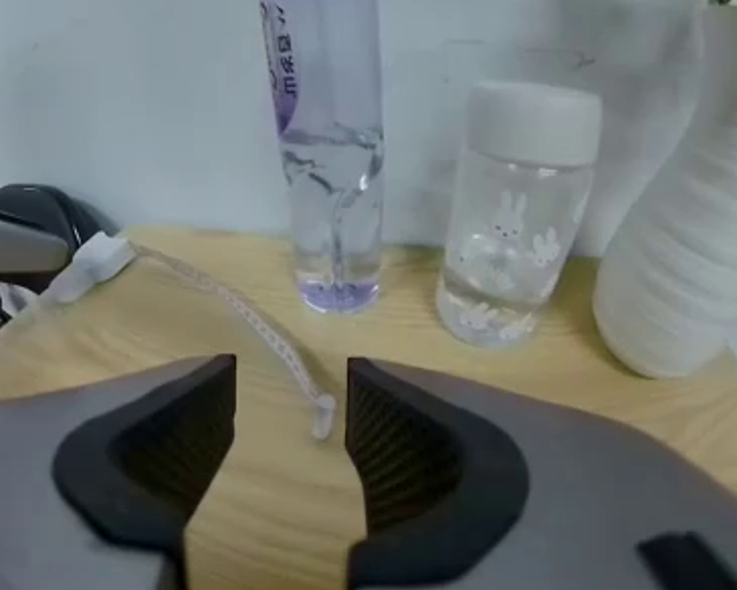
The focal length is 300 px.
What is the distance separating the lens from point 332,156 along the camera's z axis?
140mm

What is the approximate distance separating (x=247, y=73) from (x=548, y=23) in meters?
0.228

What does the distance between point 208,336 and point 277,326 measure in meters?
0.049

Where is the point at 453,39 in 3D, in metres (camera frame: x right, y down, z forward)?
(0.068, -0.165, 0.163)

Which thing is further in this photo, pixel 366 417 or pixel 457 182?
pixel 457 182

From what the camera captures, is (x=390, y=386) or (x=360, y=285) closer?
(x=390, y=386)

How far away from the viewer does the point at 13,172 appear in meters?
0.282

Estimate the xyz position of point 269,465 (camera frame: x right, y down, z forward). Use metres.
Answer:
(-0.045, 0.089, 0.147)

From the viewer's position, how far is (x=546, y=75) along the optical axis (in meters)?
0.172

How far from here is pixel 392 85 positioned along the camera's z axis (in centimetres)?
18.8

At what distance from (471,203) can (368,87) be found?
80 millimetres

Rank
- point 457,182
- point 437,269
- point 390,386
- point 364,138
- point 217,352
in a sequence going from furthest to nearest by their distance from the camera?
point 437,269 → point 217,352 → point 457,182 → point 364,138 → point 390,386

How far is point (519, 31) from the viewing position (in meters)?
0.154

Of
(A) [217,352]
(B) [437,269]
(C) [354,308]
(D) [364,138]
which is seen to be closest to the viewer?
(D) [364,138]

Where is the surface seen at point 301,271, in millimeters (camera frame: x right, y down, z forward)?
(-46, -15, 209)

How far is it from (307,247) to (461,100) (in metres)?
0.152

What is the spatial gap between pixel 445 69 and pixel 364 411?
0.212m

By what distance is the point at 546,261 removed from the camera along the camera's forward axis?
5.88 inches

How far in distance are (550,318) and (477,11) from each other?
0.215m

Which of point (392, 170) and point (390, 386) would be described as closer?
point (390, 386)

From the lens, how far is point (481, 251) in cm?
16.8

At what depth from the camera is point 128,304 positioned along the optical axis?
207 millimetres

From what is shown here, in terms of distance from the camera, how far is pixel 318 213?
0.168 m
